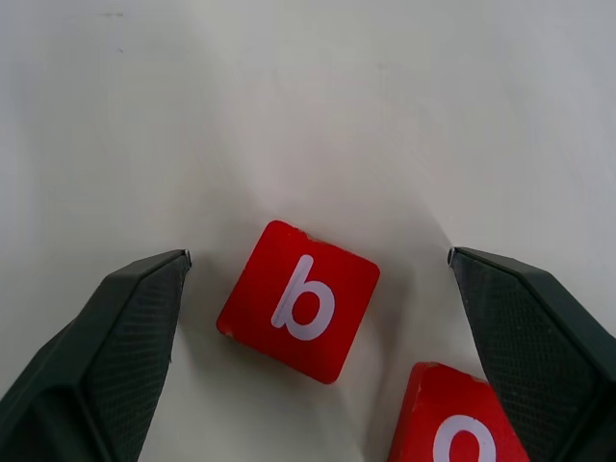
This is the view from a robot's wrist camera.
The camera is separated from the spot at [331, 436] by 10.3 cm.
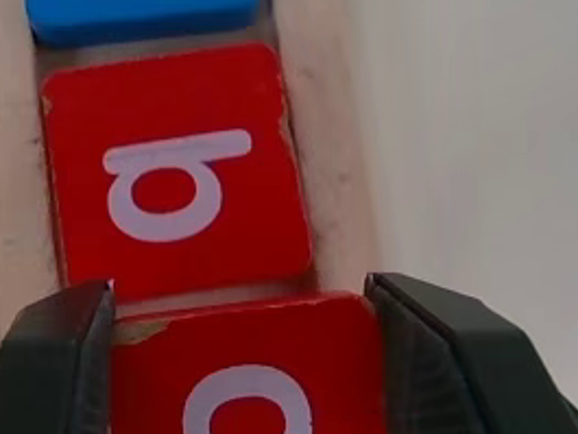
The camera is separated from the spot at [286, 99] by 11.7 cm.
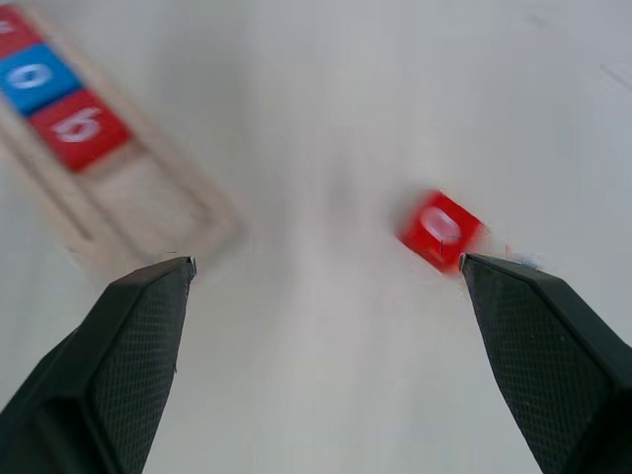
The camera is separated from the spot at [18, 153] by 19.0 cm.
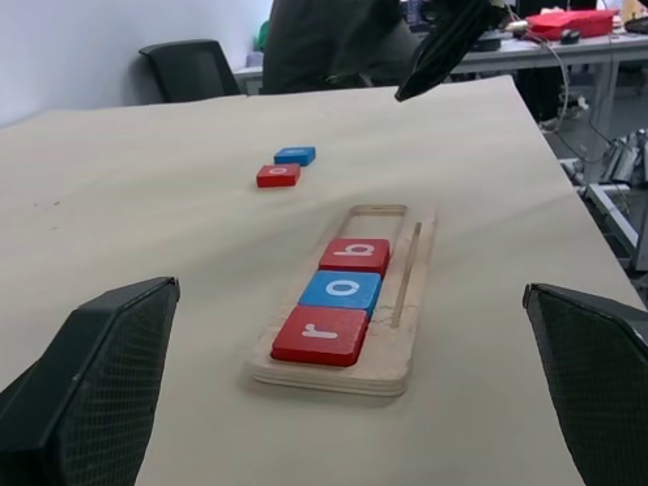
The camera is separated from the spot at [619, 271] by 25.2 cm.
